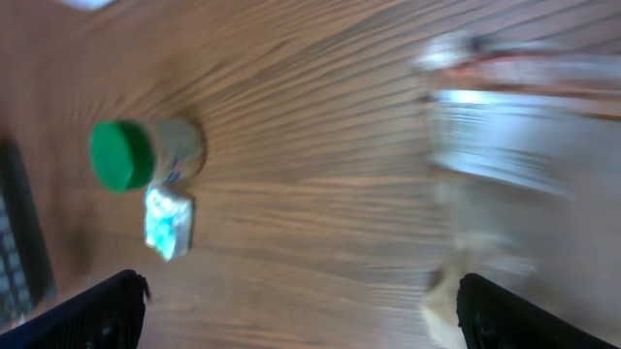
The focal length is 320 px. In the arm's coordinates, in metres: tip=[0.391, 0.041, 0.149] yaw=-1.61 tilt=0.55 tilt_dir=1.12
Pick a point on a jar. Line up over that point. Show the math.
Jar: pixel (147, 153)
Spot straight below the gripper: (415, 180)
Offset right in the image: about -0.220 m
Offset up in the image: about 0.009 m
Image right, in the arm's axes = (cos(yaw), sin(yaw)) = (cos(-1.61), sin(-1.61)) = (-0.039, -0.999)
Image up, in the arm's axes = (-sin(yaw), cos(yaw)) = (0.999, -0.039)
Move = offset right * image right + offset up * image up = -0.220 * (-0.039, -0.999) + 0.009 * (0.999, -0.039) = (0.018, 0.219) m
Goal = tip + move = (0.391, 0.041) + (0.018, 0.219) = (0.409, 0.260) m
Length of the move = sqrt(0.018^2 + 0.219^2) = 0.220 m
Lined up to begin with (within 0.02 m)? 0.220 >= 0.02, so no
